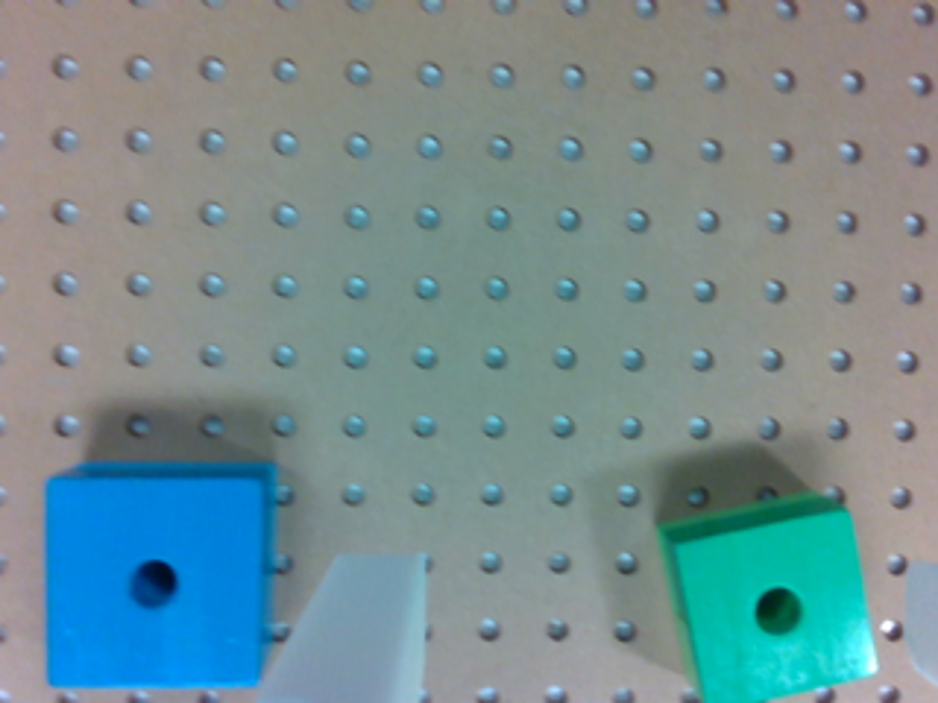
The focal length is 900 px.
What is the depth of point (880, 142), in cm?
32.8
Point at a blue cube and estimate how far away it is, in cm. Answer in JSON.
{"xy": [162, 549], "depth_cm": 29.5}
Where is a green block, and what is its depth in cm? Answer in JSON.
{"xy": [763, 575], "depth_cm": 30.3}
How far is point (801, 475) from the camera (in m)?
0.333
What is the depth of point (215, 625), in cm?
29.8
